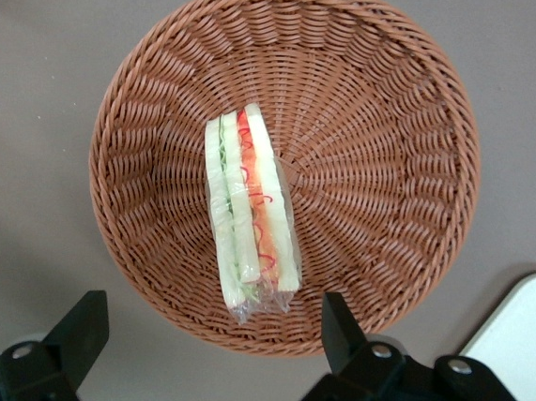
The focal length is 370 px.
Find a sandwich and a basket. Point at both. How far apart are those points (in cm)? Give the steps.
Sandwich: pixel (251, 209), depth ~ 23.6 cm
Basket: pixel (383, 139), depth ~ 30.5 cm
Offset in the image plane ~ 12.4 cm
Depth offset = 30.5 - 23.6 = 6.9 cm
Total distance = sqrt(offset in the image plane**2 + depth offset**2) = sqrt(12.4**2 + 6.9**2) = 14.2 cm
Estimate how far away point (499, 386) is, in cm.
9.0
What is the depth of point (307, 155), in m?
0.311
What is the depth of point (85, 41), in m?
0.314
